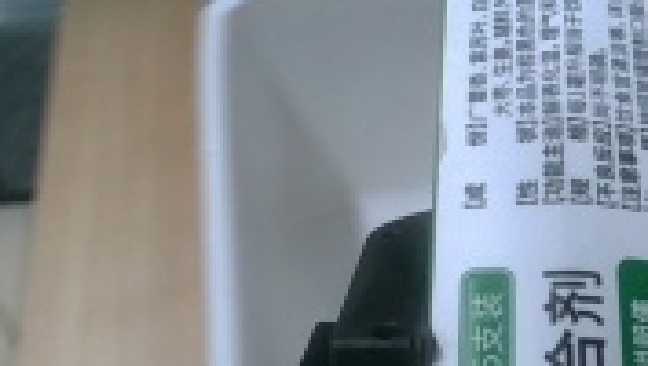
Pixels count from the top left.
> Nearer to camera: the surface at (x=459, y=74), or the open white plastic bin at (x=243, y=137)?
surface at (x=459, y=74)
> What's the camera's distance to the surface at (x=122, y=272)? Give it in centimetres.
38.2
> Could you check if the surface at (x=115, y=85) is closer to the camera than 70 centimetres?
Yep.
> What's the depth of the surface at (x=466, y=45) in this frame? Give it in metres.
0.093
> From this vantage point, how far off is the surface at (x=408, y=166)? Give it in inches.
14.8
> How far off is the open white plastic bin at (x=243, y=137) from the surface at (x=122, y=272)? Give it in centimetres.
11.7
